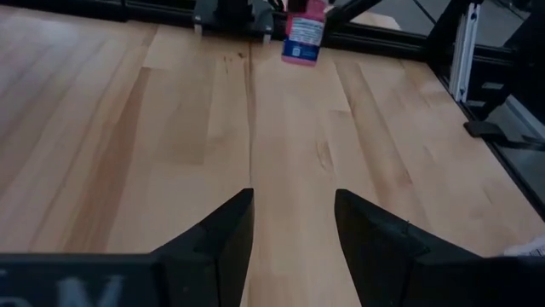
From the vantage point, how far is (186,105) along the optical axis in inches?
12.76

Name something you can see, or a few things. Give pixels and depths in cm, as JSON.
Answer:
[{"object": "plank worktop", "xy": [128, 128], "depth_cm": 28.6}]

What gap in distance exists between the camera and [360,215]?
8.2 centimetres

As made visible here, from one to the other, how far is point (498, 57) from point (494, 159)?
301 millimetres

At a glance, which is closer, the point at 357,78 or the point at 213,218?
the point at 213,218

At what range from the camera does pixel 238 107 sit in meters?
0.339

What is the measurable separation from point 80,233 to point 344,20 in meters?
0.451

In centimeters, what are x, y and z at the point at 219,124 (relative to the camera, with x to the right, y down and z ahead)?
(-6.3, -3.6, 31.5)

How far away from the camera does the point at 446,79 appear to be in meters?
0.472

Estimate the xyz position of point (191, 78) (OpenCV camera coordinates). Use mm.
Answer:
(-108, -101, 356)

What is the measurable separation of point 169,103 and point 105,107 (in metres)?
0.066

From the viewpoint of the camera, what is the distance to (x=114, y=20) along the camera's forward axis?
413 millimetres

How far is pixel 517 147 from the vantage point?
39.6cm

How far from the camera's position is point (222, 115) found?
0.324 metres

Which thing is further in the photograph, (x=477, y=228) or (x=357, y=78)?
(x=357, y=78)

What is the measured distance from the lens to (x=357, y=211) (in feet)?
0.279

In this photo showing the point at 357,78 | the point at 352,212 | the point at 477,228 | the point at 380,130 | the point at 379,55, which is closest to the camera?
the point at 352,212

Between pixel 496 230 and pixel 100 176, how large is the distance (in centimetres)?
40.0
